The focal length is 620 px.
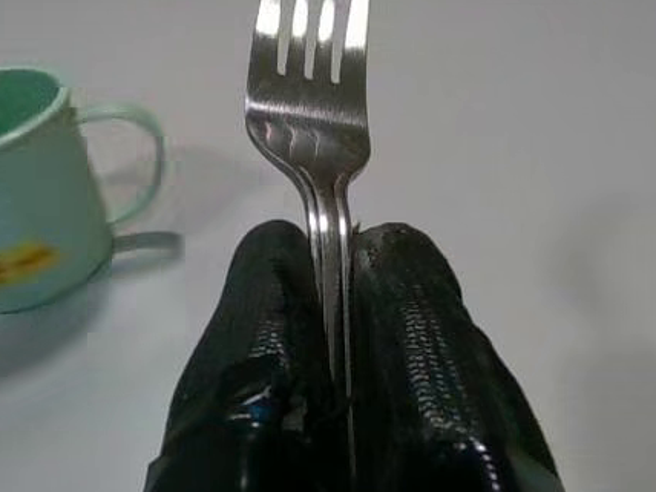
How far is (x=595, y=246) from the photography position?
25.6 cm

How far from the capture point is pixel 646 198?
27.5 cm

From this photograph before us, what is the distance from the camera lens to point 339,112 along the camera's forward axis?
0.125 meters

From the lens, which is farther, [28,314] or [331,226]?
[28,314]

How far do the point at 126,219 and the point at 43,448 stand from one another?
0.383 ft

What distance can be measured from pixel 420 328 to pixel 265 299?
0.71 inches

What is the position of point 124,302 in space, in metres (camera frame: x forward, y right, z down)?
(0.254, -0.085, 0.024)

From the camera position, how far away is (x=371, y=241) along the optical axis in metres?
0.092

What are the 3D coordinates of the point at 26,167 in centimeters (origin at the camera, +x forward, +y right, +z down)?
(22.5, -11.4, -2.9)

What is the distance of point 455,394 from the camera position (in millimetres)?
62

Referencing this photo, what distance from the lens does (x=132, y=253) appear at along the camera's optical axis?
0.903 ft

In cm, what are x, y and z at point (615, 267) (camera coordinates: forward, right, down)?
(24.6, 11.0, 0.8)

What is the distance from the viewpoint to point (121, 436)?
20.8cm

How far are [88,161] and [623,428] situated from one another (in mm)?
223

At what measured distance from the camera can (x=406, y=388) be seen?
0.212 feet

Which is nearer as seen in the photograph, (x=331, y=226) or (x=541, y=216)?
(x=331, y=226)

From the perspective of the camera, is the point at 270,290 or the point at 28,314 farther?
the point at 28,314

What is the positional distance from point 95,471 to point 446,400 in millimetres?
171

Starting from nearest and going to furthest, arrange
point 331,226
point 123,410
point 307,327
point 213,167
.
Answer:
point 307,327
point 331,226
point 123,410
point 213,167

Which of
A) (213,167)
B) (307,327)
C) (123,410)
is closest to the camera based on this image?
(307,327)

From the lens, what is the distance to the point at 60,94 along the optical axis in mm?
233

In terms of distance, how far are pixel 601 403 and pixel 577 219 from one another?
9.1cm

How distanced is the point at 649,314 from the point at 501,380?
0.189m
